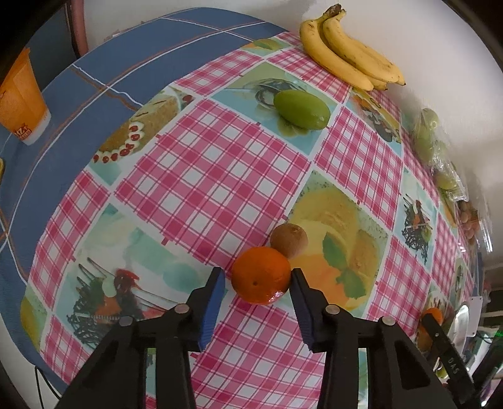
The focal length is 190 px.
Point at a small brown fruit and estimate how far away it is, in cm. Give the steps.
Location: (288, 240)
Opposite edges: (274, 228), (303, 249)
Span in pixels = √((303 - 274)² + (249 - 228)²) = 36 px
Real span ≈ 2.4 cm
Distance from the camera = focal length × real span / span in pixels = 190 × 2.4 / 36 = 12.7 cm
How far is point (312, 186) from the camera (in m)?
0.163
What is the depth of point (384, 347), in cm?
4.9
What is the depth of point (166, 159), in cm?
13.7
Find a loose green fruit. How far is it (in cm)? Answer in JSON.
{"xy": [302, 109], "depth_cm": 15.3}
